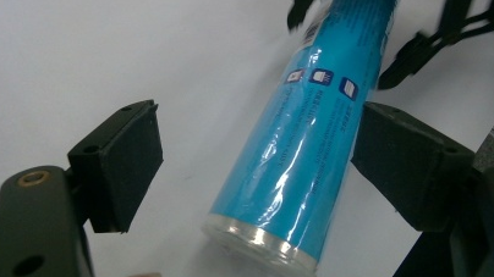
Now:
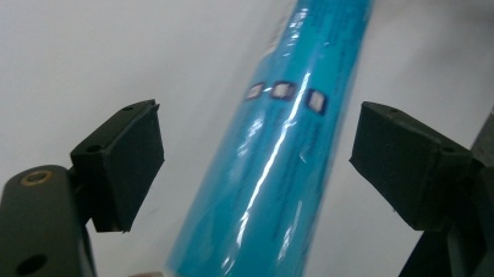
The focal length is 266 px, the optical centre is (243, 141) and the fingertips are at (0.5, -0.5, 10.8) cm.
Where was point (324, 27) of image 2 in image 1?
[356, 29]
